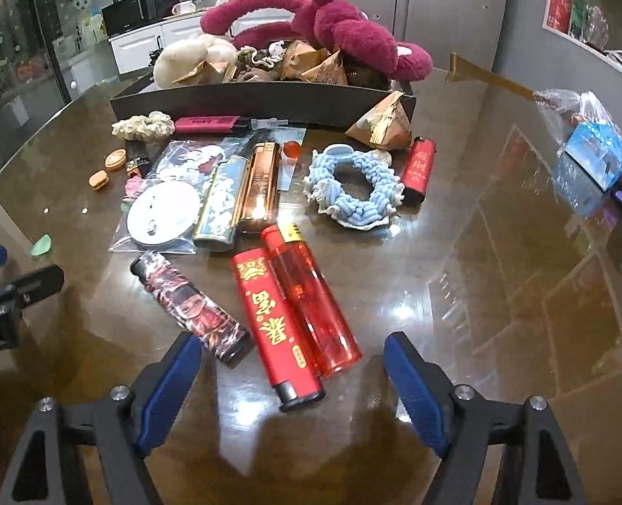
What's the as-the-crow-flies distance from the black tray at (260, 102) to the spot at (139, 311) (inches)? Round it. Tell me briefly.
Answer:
About 8 inches, straight-line.
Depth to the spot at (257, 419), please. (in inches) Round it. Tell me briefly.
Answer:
About 4 inches from the camera.
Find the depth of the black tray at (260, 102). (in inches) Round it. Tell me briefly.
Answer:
Roughly 9 inches.
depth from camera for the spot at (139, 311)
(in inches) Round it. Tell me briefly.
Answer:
5 inches or so.
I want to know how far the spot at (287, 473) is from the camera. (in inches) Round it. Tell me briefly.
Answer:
Its depth is about 4 inches.
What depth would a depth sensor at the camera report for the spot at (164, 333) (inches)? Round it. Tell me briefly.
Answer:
Estimated at 5 inches.
